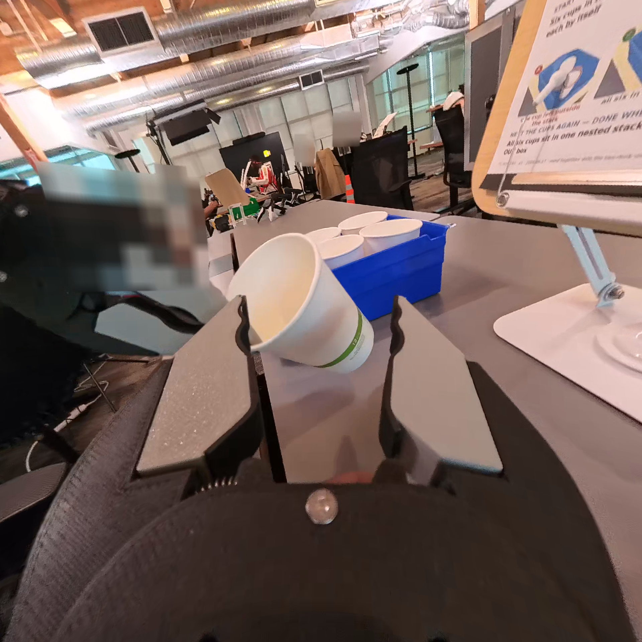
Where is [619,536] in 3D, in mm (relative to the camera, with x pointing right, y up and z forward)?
(172, -124, 155)

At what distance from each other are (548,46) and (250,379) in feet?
1.139

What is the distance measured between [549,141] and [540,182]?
3.1 cm

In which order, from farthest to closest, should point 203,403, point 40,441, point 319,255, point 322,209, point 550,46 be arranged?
point 322,209 > point 40,441 > point 550,46 > point 319,255 > point 203,403

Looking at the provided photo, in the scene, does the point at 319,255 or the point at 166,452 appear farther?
the point at 319,255

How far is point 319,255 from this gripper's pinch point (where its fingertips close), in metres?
0.029

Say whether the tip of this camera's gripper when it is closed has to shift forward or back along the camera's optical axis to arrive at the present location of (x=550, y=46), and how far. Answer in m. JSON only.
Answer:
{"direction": "forward", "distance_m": 0.066}

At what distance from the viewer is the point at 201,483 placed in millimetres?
62

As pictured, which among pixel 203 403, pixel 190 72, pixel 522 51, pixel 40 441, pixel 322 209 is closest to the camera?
pixel 203 403

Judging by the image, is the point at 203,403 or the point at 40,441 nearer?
the point at 203,403

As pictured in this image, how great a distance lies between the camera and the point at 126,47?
3107mm

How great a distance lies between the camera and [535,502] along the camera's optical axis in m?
0.054

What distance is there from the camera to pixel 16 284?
0.510ft

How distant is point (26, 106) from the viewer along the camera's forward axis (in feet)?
12.469

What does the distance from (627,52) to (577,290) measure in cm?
24.1

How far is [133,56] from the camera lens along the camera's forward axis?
130.95 inches

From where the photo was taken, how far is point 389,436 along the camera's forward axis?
0.241 ft

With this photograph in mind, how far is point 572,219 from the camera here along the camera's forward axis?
0.644 ft

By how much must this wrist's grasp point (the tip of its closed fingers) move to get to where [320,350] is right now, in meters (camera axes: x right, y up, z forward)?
(0.000, -0.036, 0.040)

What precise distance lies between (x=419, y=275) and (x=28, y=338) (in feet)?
1.434

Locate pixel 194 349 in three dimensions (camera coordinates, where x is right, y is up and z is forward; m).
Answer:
(-0.044, -0.010, 0.093)

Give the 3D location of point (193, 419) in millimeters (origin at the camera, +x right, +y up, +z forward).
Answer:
(-33, -25, 69)

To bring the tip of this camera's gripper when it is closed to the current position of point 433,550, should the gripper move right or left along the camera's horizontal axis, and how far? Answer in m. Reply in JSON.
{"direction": "right", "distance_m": 0.019}

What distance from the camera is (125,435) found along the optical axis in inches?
2.57

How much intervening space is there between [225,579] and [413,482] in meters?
0.048

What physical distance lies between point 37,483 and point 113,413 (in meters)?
1.606
